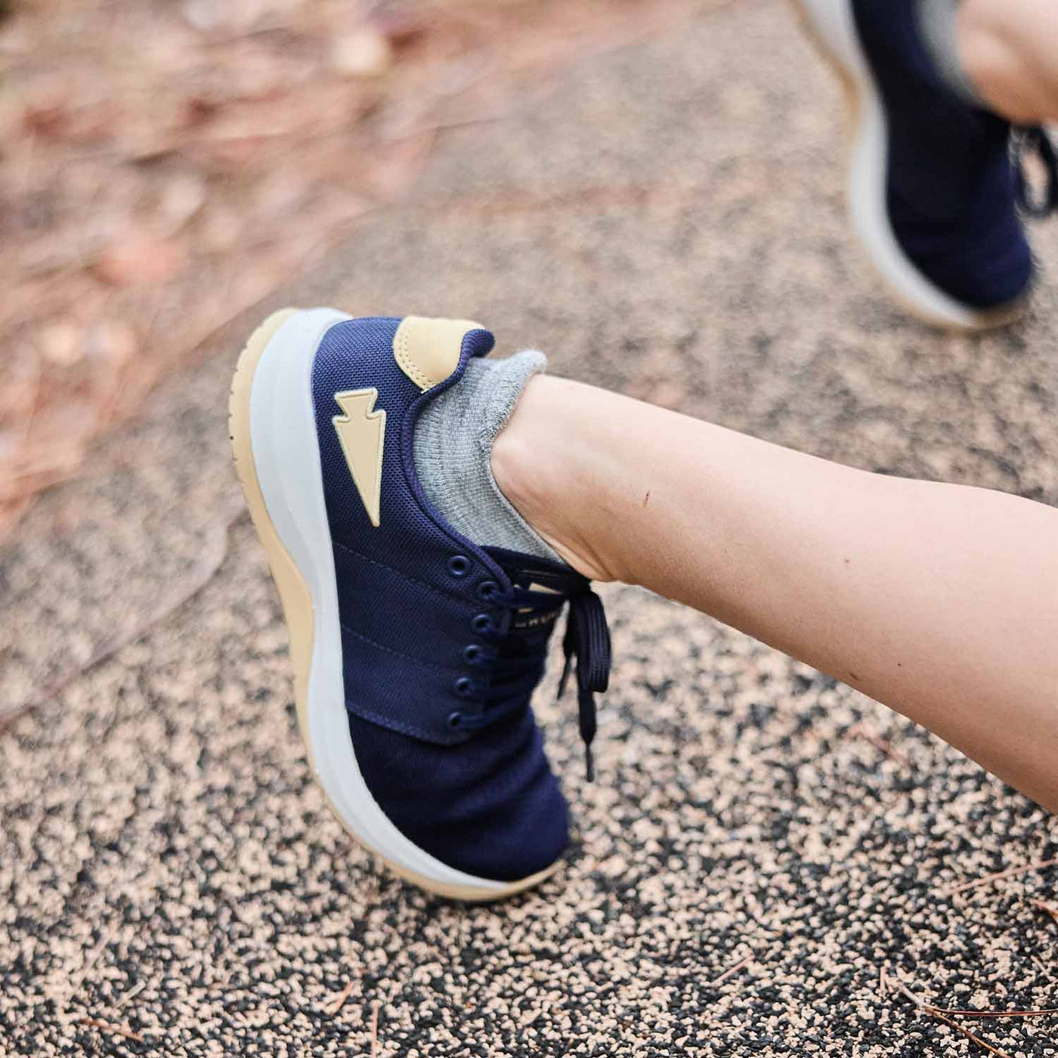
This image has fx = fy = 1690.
Are the camera and the navy mesh upper at (422,640) separated by more than 0.28 metres? Write 1 for yes and 0 for no.
=> 1
Estimate, in the real 3D scene, the distance from point (493,746) to the navy mesh upper at (422,640). Use metres. Round it.
=> 0.05
How far from the camera would you say the gray sock at (470,454) is? Use metres. Round it.
=> 0.68
What's the z-distance of the navy sneaker at (403,605) from the camera? Use metres. Round it.
=> 0.70
distance from camera to point (493,746)? Use metres. Round it.
=> 0.70
I'm wondering how far the navy sneaker at (403,605) is from the gray sock at (470,454). Use metres. Round it.
=> 0.07
Find the depth of point (1013,887). Use metres. Round it.
=> 0.70
